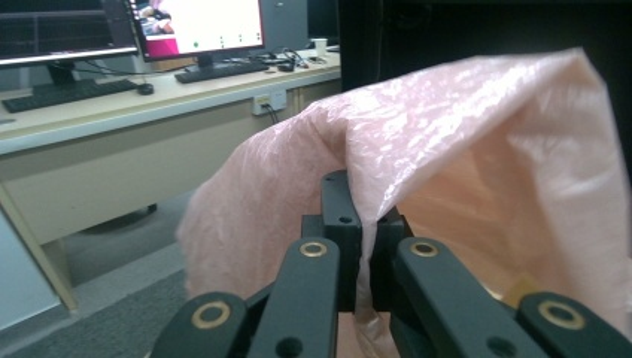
- camera-to-surface at 94,203 distance (metres): 1.2
- the surface at 321,70 camera distance (metres): 1.6
- the surface at 39,330 distance from lens (metres): 1.2
- farther from lens, the surface at 78,94 or the surface at 291,90: surface at 291,90
- the surface at 108,75 ↔ the surface at 94,203 distance (metres): 0.7
- spatial distance the surface at 78,94 to the surface at 291,90 (metres): 0.9
- depth at the surface at 108,75 (metres): 1.5
- the surface at 169,294 range from camera (metres): 1.3
